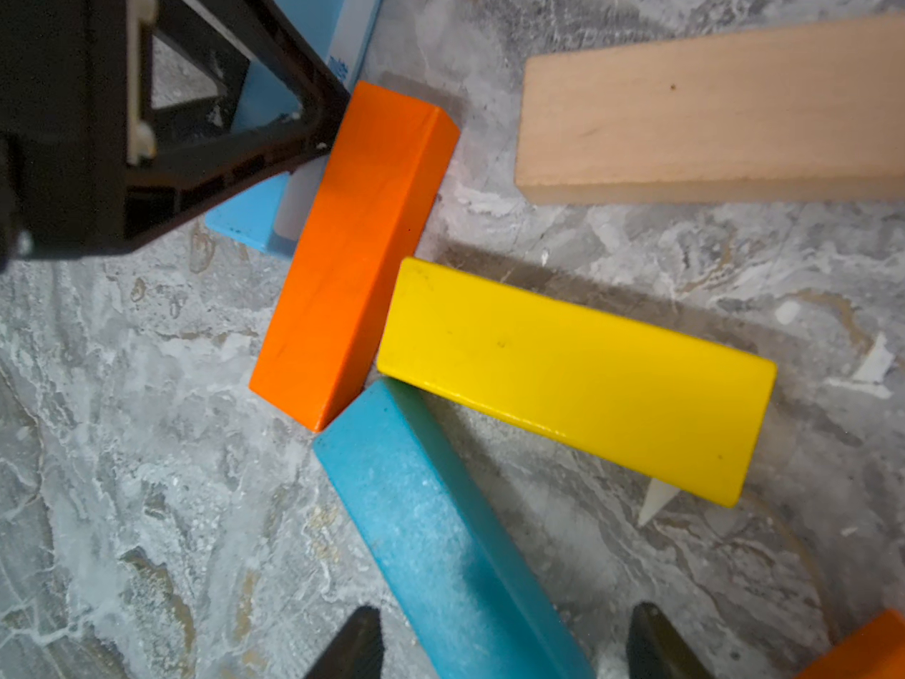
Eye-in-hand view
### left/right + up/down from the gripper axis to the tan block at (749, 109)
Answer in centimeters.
right by 5.0 / up by 8.7

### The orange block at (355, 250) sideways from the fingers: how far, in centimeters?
left by 4.3

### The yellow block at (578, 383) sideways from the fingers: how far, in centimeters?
right by 1.5

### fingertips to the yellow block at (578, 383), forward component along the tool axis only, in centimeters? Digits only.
3.4

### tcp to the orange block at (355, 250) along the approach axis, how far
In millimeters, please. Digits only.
67

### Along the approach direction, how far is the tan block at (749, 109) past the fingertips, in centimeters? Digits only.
5.0

